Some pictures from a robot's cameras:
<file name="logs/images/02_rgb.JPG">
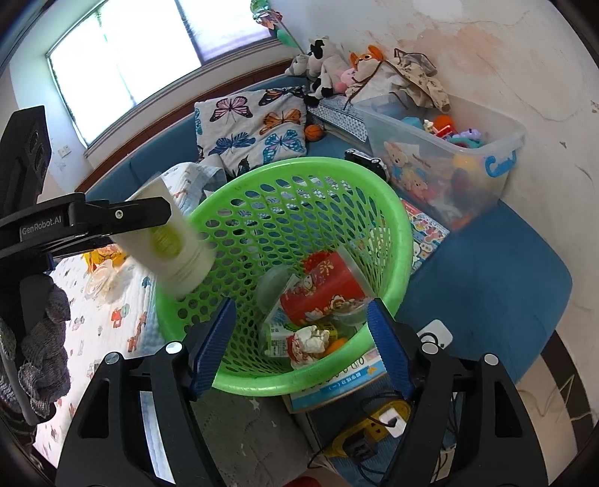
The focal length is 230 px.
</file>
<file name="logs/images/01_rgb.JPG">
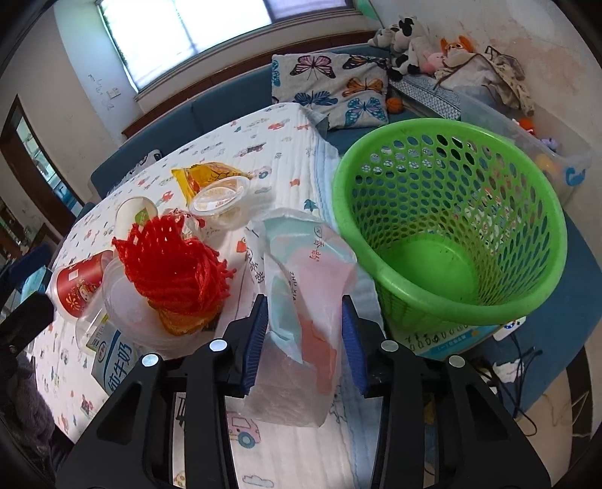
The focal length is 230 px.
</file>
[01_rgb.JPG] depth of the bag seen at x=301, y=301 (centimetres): 11.5
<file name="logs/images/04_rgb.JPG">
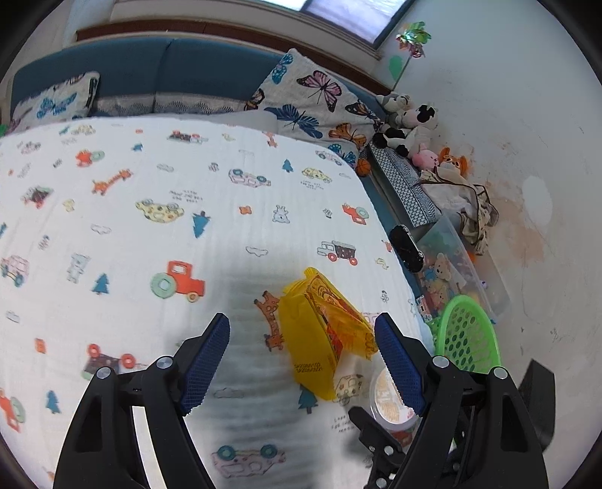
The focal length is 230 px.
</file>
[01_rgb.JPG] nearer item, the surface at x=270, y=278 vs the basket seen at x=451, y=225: surface at x=270, y=278
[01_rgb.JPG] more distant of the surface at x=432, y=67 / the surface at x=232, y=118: surface at x=232, y=118
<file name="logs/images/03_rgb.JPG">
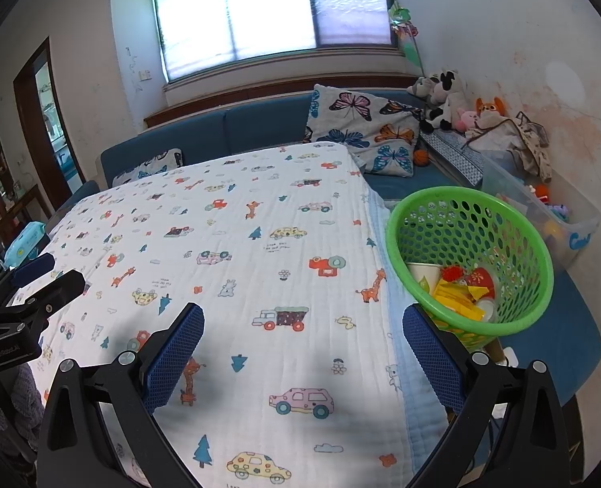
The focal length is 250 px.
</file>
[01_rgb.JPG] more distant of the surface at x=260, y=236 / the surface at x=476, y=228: surface at x=476, y=228
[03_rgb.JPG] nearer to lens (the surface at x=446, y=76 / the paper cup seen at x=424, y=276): paper cup seen at x=424, y=276
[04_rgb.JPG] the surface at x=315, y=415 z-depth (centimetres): 15.3
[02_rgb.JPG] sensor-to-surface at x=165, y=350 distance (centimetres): 6.8
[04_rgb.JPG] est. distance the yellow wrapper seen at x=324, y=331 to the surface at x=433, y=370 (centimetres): 9.3
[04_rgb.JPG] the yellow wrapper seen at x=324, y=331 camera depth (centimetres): 15.3
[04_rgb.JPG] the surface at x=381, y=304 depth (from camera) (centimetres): 24.8
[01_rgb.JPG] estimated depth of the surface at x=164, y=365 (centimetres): 6.4
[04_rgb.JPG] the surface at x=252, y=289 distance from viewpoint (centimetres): 19.2
